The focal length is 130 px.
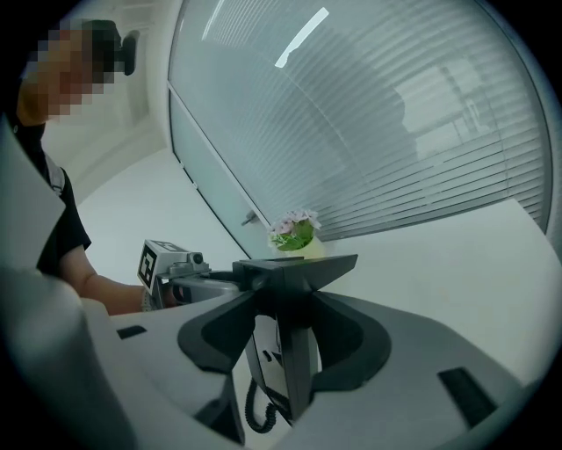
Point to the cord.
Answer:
(249, 414)

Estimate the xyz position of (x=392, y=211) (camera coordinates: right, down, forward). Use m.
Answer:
(0.330, -0.038, 0.328)

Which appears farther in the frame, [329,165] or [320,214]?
[320,214]

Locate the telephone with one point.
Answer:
[294,352]

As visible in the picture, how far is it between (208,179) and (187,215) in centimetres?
62.5

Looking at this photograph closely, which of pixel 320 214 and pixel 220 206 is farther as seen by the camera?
pixel 220 206

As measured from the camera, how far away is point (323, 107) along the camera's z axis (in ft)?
0.910

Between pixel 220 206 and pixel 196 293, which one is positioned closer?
pixel 196 293

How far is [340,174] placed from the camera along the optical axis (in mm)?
374

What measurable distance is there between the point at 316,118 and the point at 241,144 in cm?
38.0

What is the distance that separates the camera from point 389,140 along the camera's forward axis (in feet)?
0.765

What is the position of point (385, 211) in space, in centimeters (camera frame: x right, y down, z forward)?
(31.5, -3.9, 34.3)

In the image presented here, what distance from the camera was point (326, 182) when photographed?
0.422m

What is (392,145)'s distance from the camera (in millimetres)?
237

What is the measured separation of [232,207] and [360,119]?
1018mm

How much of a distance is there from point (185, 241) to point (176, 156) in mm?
1101

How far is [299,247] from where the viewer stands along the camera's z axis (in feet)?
1.447

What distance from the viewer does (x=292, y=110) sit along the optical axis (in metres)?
0.327

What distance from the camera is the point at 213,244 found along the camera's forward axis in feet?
4.800
